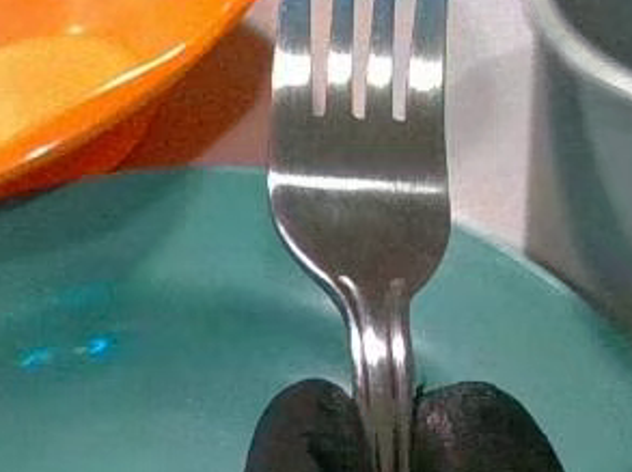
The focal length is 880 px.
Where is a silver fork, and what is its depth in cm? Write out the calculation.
Pixel: (359, 179)
Edge pixels: (275, 220), (449, 220)
Size in the image = 449 - 275 = 174 px
True size: about 2.5 cm
Depth = focal length * true size / size in the image = 880 * 2.5 / 174 = 12.6 cm
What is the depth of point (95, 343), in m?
0.19
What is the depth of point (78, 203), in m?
0.19
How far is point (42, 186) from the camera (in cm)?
18.9
